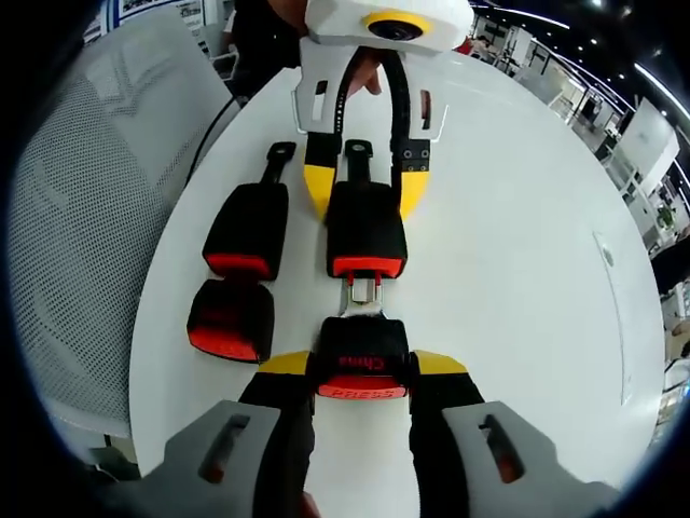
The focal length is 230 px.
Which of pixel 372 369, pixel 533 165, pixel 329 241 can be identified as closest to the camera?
pixel 372 369

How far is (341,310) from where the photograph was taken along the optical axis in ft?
0.47

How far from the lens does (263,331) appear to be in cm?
11.2

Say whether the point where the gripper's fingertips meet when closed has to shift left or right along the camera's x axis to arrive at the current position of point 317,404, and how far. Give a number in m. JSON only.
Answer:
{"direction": "left", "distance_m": 0.025}

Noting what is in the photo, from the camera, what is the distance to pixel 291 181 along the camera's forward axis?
19.4 centimetres

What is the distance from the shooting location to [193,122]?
200 mm

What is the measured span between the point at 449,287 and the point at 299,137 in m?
0.22

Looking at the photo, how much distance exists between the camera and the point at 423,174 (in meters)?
0.14

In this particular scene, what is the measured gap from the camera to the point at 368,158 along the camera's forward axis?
20.2 centimetres

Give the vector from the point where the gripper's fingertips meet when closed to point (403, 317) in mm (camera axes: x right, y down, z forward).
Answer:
(30, -22, 20)

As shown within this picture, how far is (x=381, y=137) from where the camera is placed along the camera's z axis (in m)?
0.24

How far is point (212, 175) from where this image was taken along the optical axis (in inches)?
7.70

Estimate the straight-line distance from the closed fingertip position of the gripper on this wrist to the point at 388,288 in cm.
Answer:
5.4

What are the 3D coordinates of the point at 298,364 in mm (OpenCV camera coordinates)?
(-24, 46, 90)

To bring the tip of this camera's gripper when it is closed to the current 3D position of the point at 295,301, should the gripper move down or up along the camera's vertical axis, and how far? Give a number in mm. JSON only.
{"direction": "up", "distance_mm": 34}

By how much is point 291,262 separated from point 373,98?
0.986 feet

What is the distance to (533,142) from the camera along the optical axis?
0.30m

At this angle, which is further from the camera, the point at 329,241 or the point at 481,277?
the point at 481,277

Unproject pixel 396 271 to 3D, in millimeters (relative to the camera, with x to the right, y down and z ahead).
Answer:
(27, 8, 140)

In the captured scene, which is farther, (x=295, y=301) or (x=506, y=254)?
(x=506, y=254)

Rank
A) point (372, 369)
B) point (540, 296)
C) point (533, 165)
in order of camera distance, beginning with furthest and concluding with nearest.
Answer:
point (533, 165) → point (540, 296) → point (372, 369)

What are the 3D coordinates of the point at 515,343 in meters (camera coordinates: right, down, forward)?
(0.131, 0.069, 0.140)

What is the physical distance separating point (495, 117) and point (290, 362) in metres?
0.50

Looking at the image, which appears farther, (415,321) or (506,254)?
(506,254)

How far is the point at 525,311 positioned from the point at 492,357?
59 mm

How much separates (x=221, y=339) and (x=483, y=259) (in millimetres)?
200

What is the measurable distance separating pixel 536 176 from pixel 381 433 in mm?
381
